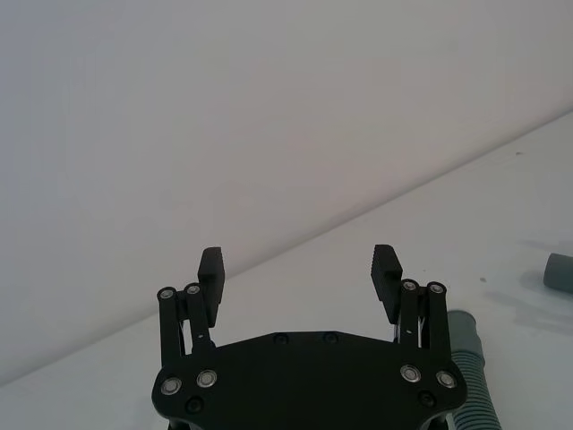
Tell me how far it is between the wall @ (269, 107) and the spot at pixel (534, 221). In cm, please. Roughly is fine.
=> 31
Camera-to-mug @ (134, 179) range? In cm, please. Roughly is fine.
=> no mug in view
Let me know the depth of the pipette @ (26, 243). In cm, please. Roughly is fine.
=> not found
